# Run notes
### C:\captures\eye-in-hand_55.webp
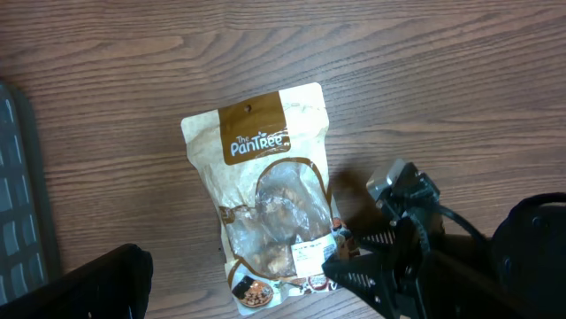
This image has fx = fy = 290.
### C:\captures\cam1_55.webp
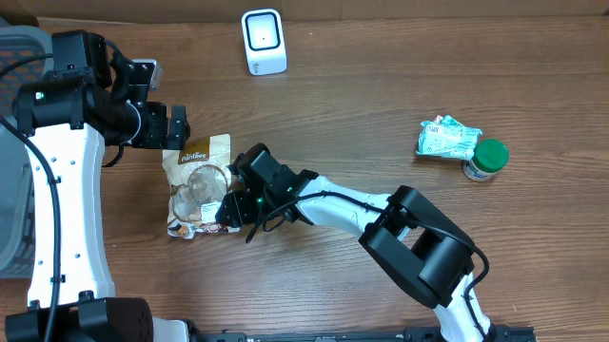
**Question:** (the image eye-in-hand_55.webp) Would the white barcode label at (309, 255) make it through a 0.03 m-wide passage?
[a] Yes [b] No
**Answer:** b

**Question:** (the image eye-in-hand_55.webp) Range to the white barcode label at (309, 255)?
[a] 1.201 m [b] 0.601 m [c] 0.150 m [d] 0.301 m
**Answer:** d

